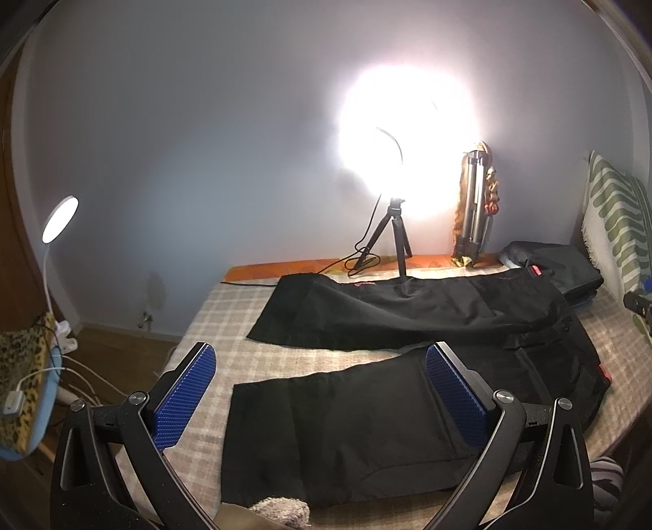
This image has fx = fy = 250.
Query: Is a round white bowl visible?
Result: no
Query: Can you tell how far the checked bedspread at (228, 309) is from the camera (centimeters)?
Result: 52.7 cm
